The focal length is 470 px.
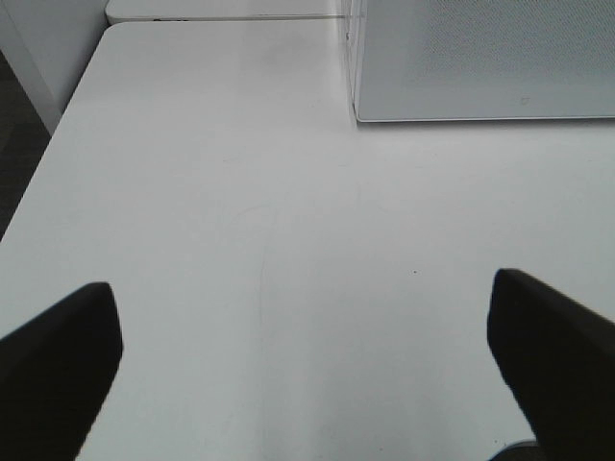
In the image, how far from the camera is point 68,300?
106mm

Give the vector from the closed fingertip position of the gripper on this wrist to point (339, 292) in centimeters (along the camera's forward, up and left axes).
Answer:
(28.0, -3.9, -2.9)

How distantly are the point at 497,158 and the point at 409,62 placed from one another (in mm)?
138

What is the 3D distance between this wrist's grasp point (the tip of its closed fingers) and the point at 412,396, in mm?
259

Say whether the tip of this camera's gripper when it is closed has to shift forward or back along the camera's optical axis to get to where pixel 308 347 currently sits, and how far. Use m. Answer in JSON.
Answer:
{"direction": "forward", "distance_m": 0.250}

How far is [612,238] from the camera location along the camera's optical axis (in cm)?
43.0

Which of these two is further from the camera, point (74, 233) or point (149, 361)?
point (74, 233)

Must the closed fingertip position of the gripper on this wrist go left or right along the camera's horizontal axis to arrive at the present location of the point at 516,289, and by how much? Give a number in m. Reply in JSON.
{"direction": "right", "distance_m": 0.048}

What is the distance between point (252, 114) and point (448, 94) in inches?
8.69

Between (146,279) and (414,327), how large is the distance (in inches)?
9.07

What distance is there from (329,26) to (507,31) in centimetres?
30.0

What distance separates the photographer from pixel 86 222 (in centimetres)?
45.9

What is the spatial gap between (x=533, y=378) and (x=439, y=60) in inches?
16.12

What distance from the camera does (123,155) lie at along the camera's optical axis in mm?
519

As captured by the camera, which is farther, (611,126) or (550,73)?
(611,126)

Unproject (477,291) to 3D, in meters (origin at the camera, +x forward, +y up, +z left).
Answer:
(0.399, -0.069, -0.144)

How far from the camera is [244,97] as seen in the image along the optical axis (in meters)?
0.581

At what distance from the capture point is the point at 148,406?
1.127 feet

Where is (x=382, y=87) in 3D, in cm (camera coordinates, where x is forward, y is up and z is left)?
(48.6, 12.5, -7.9)

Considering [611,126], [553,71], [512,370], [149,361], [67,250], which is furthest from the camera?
[611,126]

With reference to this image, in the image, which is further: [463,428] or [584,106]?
[584,106]

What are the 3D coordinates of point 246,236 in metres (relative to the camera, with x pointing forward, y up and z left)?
(0.442, -0.025, 0.055)

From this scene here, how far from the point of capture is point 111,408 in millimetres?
344

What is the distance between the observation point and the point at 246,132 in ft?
1.772

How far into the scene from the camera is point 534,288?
0.107 meters

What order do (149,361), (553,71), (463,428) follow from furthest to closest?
1. (553,71)
2. (149,361)
3. (463,428)

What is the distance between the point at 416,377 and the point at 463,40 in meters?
0.307
